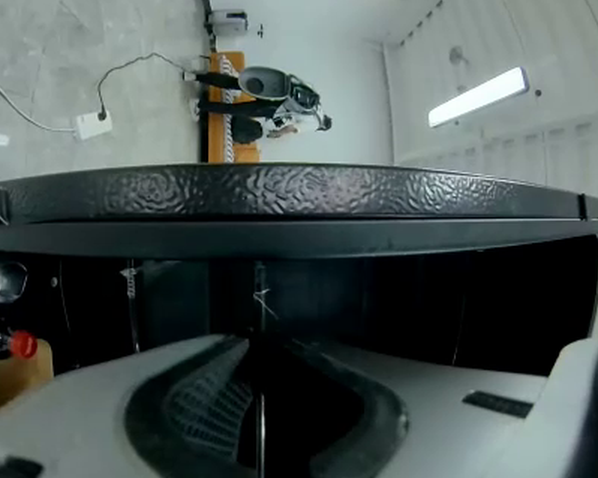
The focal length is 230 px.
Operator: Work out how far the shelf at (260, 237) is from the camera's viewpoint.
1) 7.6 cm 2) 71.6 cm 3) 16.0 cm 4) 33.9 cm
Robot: 1) 7.6 cm
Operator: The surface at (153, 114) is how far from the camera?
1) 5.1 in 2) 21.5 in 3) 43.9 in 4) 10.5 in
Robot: 3) 43.9 in
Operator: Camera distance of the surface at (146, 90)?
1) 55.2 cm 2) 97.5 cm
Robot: 2) 97.5 cm
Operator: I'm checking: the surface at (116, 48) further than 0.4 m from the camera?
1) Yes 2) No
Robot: 1) Yes
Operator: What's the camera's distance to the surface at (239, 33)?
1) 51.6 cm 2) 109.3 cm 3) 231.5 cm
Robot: 3) 231.5 cm
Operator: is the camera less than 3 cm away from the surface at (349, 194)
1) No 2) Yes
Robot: 1) No
